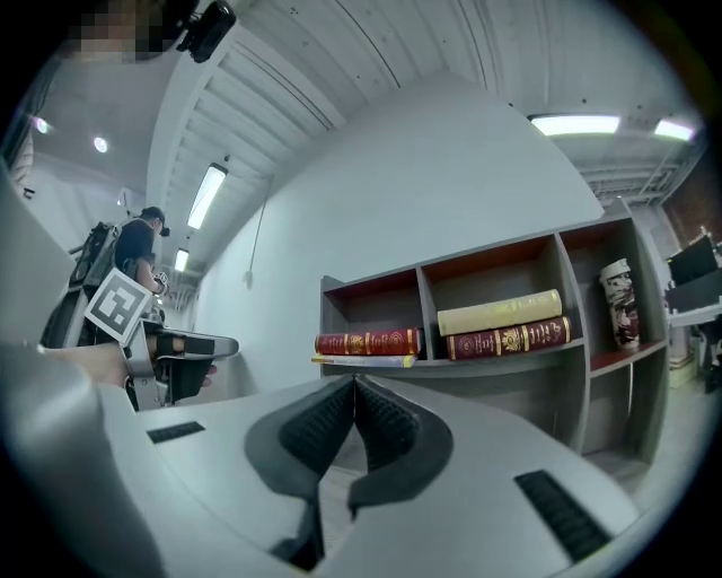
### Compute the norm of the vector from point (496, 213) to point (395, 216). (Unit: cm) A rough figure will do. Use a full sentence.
Between point (496, 213) and point (395, 216), the distance is 35 cm.

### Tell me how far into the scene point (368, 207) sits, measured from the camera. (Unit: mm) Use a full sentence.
The camera sees point (368, 207) at a depth of 700 mm.

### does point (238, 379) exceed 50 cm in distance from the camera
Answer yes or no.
yes

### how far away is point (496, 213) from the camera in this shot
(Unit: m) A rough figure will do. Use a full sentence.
Point (496, 213) is at a depth of 0.41 m.

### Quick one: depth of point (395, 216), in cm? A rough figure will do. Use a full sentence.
Looking through the camera, point (395, 216) is about 61 cm away.

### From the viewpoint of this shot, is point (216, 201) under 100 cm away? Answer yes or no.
no

